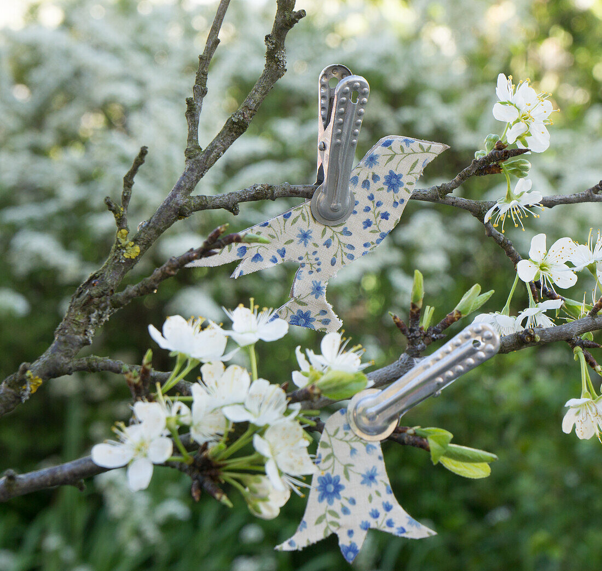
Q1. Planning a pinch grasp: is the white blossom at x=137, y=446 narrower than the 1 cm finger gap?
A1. no

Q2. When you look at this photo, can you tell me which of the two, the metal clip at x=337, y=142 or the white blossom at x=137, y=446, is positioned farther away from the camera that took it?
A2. metal clip

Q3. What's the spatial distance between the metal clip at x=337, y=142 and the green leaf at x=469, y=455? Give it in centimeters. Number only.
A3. 12.8

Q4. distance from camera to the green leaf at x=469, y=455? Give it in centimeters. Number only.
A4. 30.2

